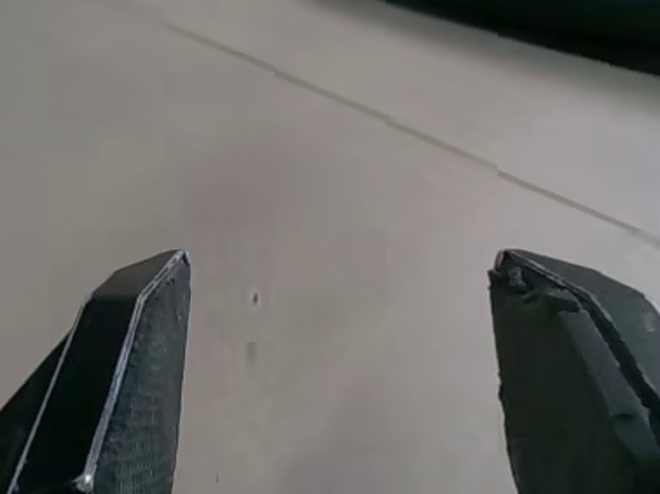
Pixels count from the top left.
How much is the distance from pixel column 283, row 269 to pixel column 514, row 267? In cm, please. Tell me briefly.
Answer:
Roughly 9.1 cm in a straight line.
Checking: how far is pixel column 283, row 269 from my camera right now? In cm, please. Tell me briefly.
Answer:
Approximately 18.1 cm.
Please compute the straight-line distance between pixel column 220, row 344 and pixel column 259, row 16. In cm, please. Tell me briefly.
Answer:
Close to 18.4 cm.
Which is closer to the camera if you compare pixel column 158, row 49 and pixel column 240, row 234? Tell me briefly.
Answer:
Pixel column 240, row 234.
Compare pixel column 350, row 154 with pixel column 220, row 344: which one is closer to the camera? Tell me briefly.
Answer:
Should be pixel column 220, row 344.
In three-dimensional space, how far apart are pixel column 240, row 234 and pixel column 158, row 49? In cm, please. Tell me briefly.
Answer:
Around 11.3 cm.
